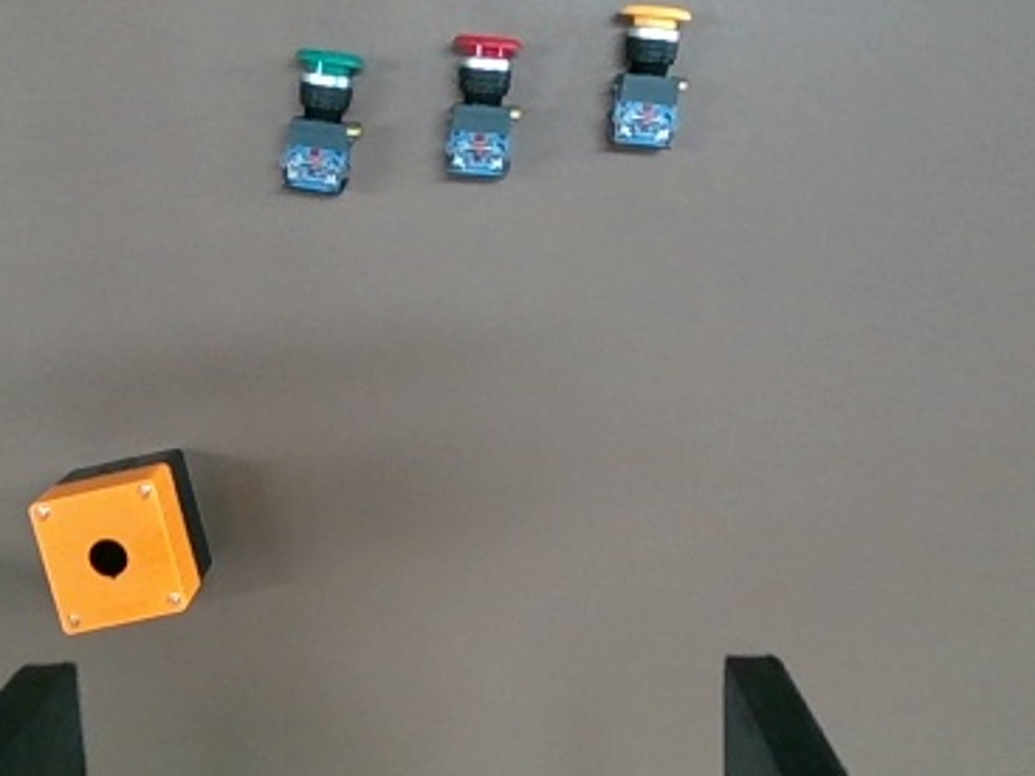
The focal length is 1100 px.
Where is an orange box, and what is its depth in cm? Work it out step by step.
Position in the image: (119, 531)
Edge pixels: (101, 467), (143, 619)
Size in the image = sqrt((143 - 101)^2 + (619 - 467)^2) = 158 px
Real size ≈ 8.8 cm
Distance = focal length * real size / size in the image = 1100 * 8.8 / 158 = 61.3 cm
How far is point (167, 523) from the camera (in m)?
0.605
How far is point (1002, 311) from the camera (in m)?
0.649
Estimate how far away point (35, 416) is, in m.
0.653
